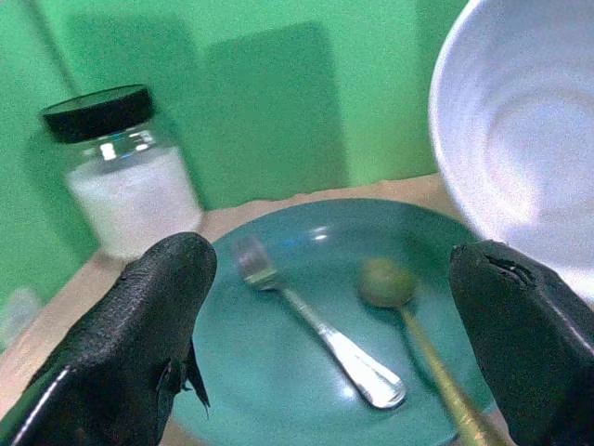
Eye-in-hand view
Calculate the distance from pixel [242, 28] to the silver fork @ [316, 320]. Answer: 27.0 cm
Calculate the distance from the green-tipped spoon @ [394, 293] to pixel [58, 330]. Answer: 26.2 cm
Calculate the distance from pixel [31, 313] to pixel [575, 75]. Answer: 41.4 cm
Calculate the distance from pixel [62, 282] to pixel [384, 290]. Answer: 29.0 cm
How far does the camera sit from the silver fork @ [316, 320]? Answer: 24.4 cm
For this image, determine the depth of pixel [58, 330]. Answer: 29.9 cm
